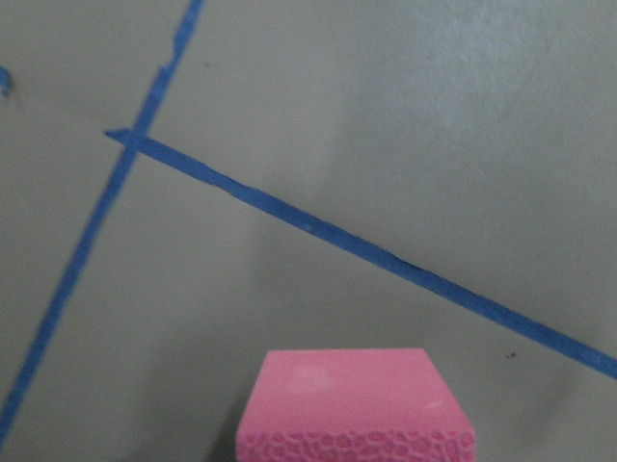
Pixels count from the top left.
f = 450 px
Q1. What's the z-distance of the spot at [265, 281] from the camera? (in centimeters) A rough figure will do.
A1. Somewhere near 25 centimeters.

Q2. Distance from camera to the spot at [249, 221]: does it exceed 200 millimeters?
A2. yes

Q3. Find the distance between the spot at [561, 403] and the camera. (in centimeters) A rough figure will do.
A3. I'd estimate 24 centimeters.

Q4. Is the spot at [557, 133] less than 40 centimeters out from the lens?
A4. yes

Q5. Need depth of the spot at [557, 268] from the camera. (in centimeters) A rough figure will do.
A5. 24 centimeters or so.

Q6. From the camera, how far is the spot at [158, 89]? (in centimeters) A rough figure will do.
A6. Looks like 26 centimeters.

